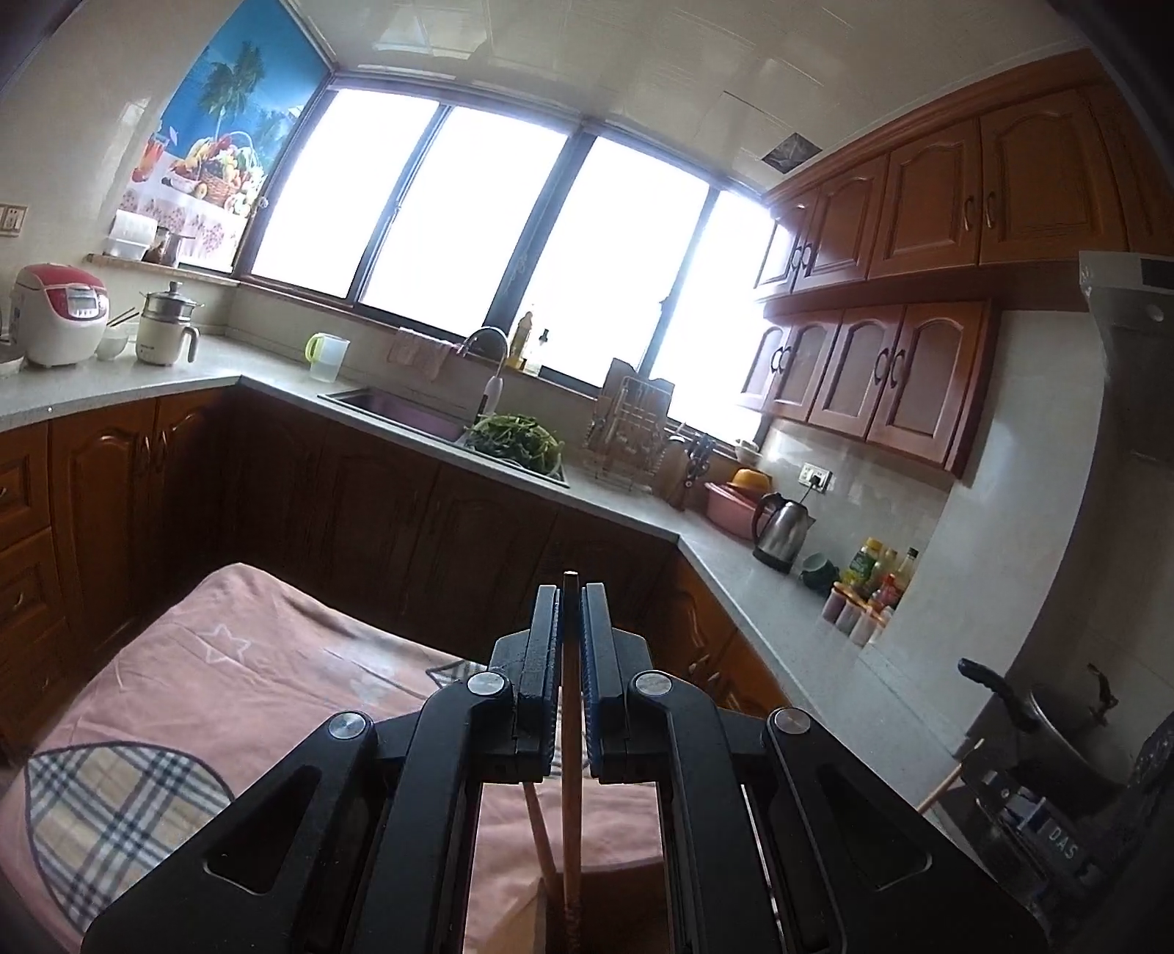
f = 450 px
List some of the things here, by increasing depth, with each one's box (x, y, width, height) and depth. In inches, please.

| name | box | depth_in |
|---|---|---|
| seasoning bottle | [849, 608, 28, 39] | 34.6 |
| seasoning bottle | [836, 594, 25, 42] | 36.9 |
| seasoning bottle | [822, 583, 25, 41] | 39.1 |
| seasoning bottle | [841, 537, 42, 56] | 43.6 |
| silver electric kettle | [751, 492, 64, 82] | 53.0 |
| plastic measuring cup | [305, 332, 45, 50] | 54.6 |
| green leafy vegetable | [467, 415, 96, 61] | 56.4 |
| pink plastic basin | [707, 484, 48, 57] | 62.4 |
| yellow bowl | [729, 468, 44, 29] | 65.0 |
| seasoning bottle | [506, 310, 27, 60] | 65.8 |

